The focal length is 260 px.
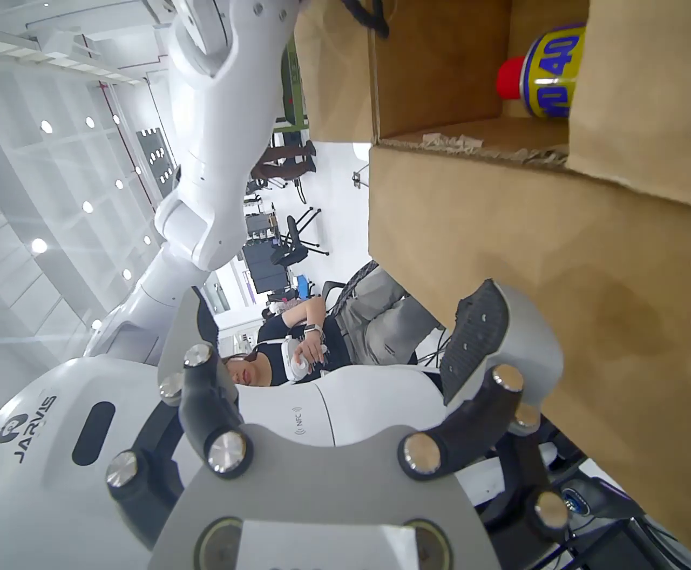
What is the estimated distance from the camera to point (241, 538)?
4.5 cm

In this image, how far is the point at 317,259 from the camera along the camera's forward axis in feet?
13.16

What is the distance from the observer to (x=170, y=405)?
0.08 m

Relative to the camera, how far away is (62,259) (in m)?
3.56

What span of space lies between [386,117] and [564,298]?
0.20 meters

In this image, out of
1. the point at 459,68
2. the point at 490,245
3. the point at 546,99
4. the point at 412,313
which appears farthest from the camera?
the point at 412,313

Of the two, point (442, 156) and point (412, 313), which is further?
point (412, 313)

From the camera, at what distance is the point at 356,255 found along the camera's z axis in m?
2.50

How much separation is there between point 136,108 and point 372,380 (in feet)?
23.83

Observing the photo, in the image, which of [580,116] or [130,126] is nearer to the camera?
[580,116]

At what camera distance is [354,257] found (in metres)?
2.54

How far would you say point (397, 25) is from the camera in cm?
20.1

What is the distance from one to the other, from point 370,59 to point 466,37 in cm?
9.8

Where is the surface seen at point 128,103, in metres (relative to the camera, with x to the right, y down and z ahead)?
(-4.278, -3.584, 4.987)

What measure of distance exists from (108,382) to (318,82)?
16.83 inches

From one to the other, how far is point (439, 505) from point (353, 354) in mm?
1088

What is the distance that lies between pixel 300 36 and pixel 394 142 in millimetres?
186

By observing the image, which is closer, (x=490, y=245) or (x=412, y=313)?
(x=490, y=245)

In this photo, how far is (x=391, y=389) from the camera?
1.289 ft

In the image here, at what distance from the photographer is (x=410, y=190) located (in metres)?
0.20

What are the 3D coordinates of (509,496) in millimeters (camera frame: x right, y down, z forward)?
(45, 56, 61)

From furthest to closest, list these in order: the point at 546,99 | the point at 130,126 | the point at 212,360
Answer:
the point at 130,126 → the point at 546,99 → the point at 212,360

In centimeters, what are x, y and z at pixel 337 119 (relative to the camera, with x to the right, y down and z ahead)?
(0.1, -17.5, 28.1)
